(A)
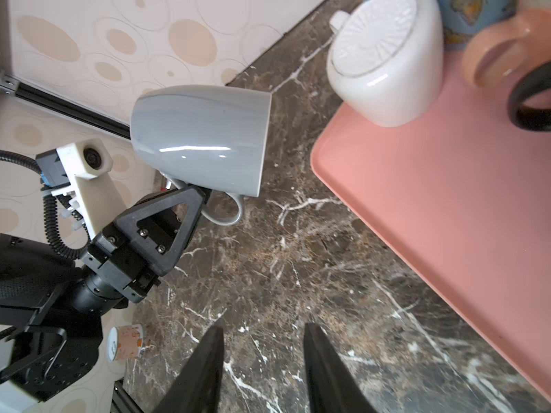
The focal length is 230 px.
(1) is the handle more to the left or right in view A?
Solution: right
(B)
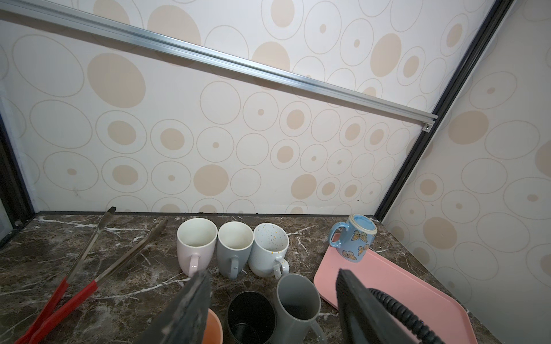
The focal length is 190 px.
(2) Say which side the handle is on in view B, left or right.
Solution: left
